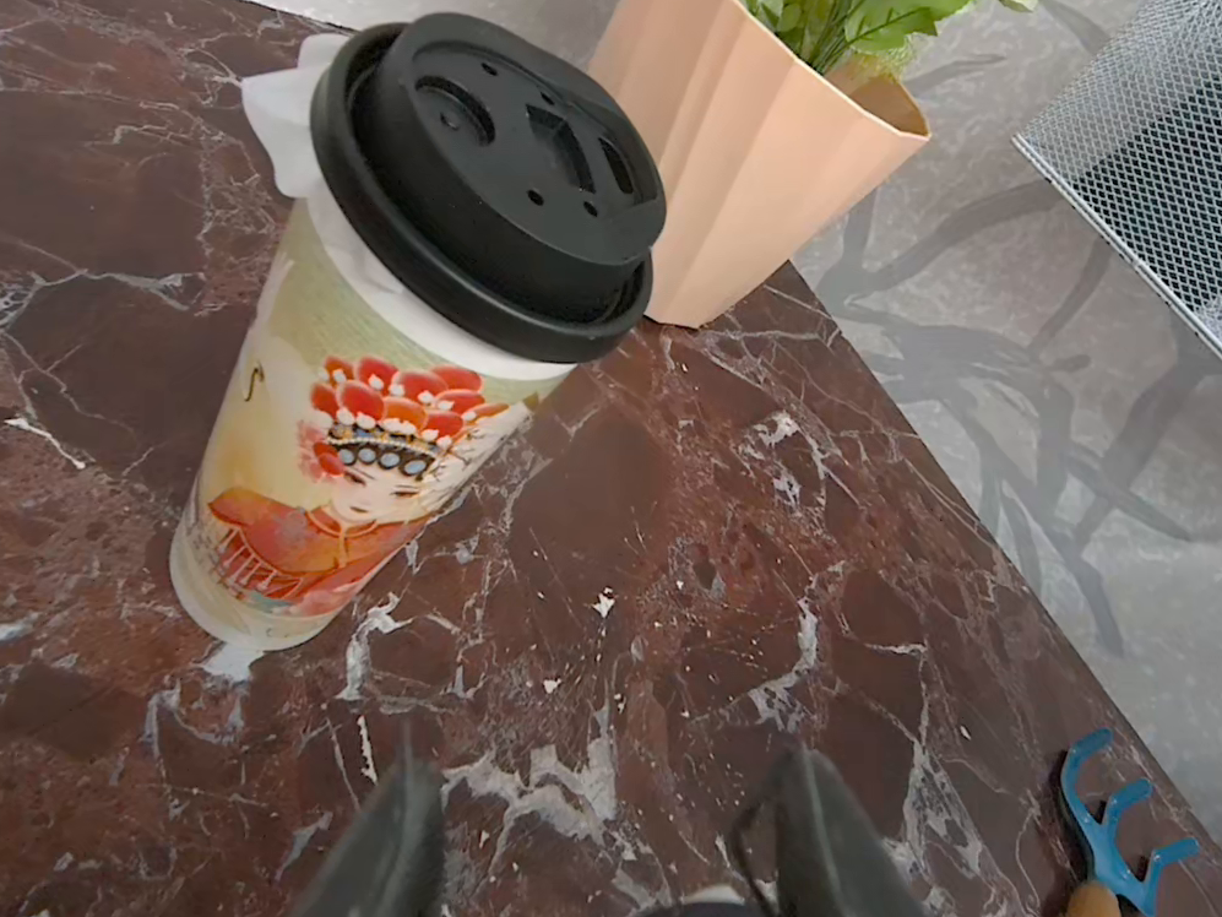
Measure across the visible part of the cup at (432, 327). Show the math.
Real size ≈ 15.0 cm
Opposite edges: (370, 577), (507, 32)
Size in the image = √((507 - 370)² + (577 - 32)²) = 562 px
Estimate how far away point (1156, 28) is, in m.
0.557
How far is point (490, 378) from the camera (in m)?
0.183
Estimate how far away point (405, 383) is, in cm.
18.4
